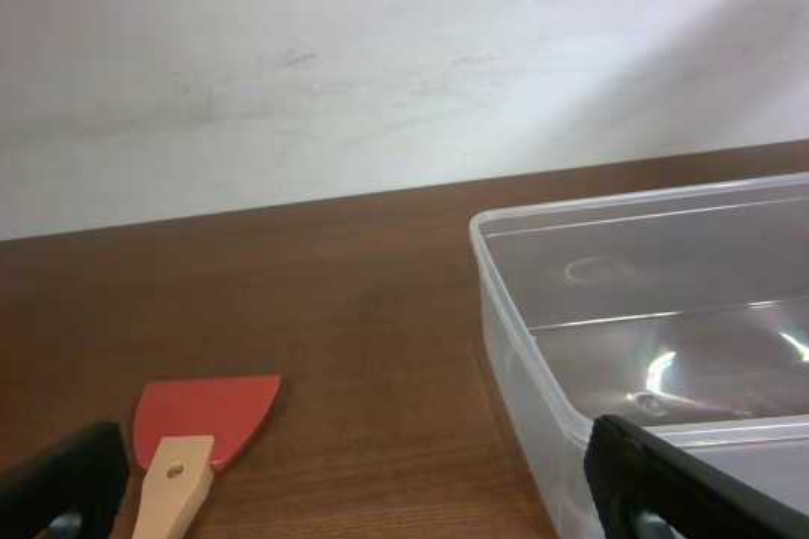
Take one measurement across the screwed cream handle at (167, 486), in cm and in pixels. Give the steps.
Real size ≈ 3.6 cm
Opposite edges: (143, 482), (206, 494)
Size in pixels = √((206 - 143)² + (494 - 482)²) = 64 px
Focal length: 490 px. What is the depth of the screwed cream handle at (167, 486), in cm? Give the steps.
Depth = focal length × real size / size in pixels = 490 × 3.6 / 64 = 27.6 cm
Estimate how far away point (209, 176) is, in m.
0.599
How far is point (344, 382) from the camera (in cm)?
34.4
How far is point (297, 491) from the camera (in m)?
0.275
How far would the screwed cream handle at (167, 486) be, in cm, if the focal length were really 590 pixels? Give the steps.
Depth = focal length × real size / size in pixels = 590 × 3.6 / 64 = 33.2 cm
